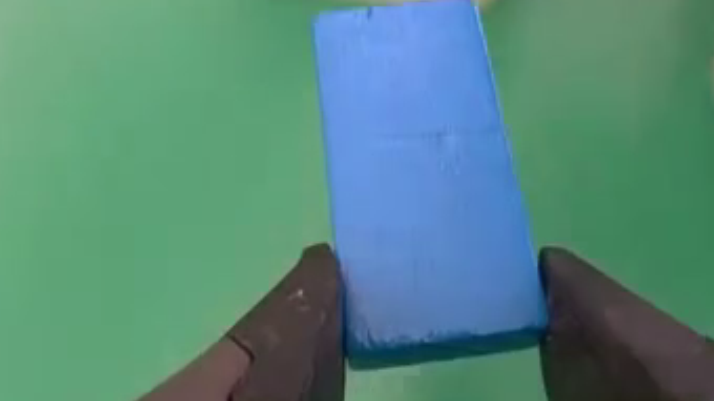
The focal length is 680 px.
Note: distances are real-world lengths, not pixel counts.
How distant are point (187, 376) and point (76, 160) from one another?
7.09 inches

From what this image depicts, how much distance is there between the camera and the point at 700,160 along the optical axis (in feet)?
0.679

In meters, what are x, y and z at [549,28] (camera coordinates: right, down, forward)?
(0.069, -0.062, 0.239)

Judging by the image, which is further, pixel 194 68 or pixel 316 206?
pixel 194 68

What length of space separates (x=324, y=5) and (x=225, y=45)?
1.56 inches

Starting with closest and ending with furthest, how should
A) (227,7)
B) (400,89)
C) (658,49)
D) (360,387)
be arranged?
(400,89)
(360,387)
(658,49)
(227,7)

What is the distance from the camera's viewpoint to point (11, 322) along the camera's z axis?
201 mm

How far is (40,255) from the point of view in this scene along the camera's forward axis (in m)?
0.211

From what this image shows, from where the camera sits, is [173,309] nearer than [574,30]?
Yes

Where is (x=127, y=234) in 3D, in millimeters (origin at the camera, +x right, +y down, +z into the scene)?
(-71, 10, 212)

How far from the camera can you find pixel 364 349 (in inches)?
3.77

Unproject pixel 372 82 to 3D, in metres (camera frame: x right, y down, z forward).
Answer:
(0.003, -0.020, 0.117)

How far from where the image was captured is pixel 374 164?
0.109m

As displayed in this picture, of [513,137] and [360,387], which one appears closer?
[360,387]

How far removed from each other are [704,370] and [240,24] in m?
0.217

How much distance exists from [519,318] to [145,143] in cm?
16.7

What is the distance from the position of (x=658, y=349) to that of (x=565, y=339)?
17 millimetres

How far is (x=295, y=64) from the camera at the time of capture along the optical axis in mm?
240

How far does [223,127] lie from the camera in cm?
22.9

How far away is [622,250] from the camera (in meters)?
0.194

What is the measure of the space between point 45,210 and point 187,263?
53mm

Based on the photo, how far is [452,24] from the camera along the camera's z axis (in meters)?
0.122

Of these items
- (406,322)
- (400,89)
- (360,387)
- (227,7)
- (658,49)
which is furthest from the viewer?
(227,7)
